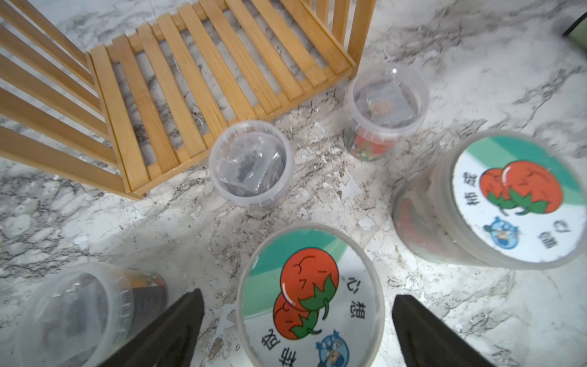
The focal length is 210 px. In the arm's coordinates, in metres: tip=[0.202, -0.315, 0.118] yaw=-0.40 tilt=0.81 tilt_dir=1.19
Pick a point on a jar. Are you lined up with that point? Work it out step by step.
Jar: pixel (310, 296)
Where the gripper would land if lowered vertically: (297, 299)
Error right in the picture ≈ 0.007 m
Error up in the picture ≈ 0.002 m
Picture right, in the arm's axes = (cos(yaw), sin(yaw)) = (cos(-0.40), sin(-0.40)) = (0.921, -0.389)
Picture up, in the arm's axes = (-sin(yaw), cos(yaw)) = (0.389, 0.921)
Move = error right × picture right + error up × picture up = 0.007 × (0.921, -0.389) + 0.002 × (0.389, 0.921) = (0.007, -0.001) m
New position = tip + move = (0.202, -0.315) + (0.007, -0.001) = (0.209, -0.316) m
Length of the move = √(0.007² + (-0.001)²) = 0.007 m
Lined up (within 0.02 m)? 0.007 < 0.02, so yes
